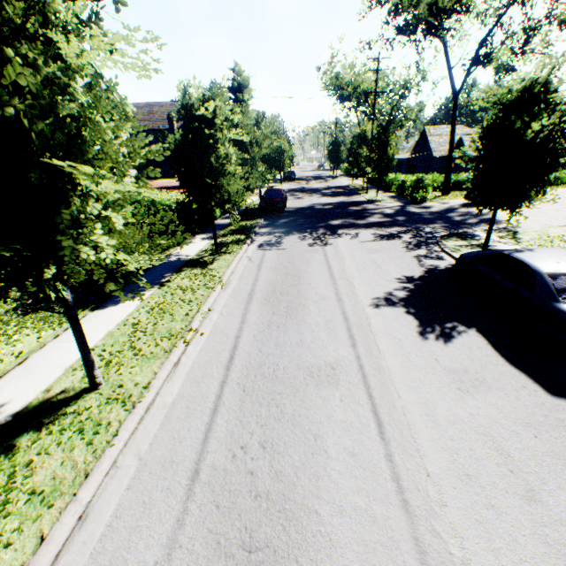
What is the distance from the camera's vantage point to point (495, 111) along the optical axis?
9.96m

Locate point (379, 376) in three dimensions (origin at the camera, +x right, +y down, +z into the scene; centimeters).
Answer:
(188, 181, 548)

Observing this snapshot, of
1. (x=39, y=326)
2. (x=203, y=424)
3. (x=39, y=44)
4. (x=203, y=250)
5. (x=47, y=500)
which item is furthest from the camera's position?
(x=203, y=250)

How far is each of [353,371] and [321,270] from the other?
555cm

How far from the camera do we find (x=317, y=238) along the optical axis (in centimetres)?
1483

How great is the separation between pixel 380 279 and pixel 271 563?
8139 mm

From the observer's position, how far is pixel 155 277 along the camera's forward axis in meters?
10.2

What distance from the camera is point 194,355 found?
6266mm

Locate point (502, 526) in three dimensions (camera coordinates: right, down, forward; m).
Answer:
(2.51, 2.78, 3.23)

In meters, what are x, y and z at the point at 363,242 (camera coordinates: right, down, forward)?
(3.91, -1.97, 13.83)

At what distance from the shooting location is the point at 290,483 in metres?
3.73

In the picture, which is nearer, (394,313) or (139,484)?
(139,484)

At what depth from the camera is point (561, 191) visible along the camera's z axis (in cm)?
2144

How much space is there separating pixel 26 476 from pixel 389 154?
29.5m

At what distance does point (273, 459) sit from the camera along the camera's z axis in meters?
4.03

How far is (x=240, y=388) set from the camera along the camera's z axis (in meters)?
5.30

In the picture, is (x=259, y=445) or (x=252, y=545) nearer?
(x=252, y=545)

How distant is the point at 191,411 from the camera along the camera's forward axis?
15.9ft

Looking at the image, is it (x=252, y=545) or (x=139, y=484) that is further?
(x=139, y=484)

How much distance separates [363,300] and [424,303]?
171 centimetres

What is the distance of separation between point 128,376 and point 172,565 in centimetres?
334

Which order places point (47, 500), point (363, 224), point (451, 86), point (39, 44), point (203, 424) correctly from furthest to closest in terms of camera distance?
point (451, 86)
point (363, 224)
point (203, 424)
point (47, 500)
point (39, 44)

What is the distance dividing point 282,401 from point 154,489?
219 cm
